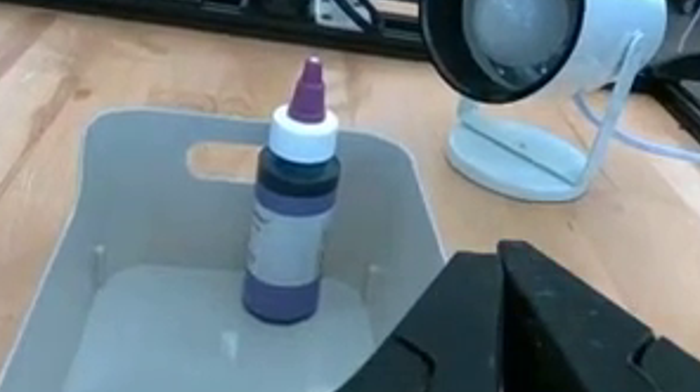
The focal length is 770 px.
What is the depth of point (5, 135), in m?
0.442
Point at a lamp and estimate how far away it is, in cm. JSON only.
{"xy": [542, 5], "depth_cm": 45.1}
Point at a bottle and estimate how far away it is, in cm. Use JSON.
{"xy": [294, 166], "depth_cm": 30.8}
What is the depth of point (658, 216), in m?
0.517
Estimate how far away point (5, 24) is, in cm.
58.4
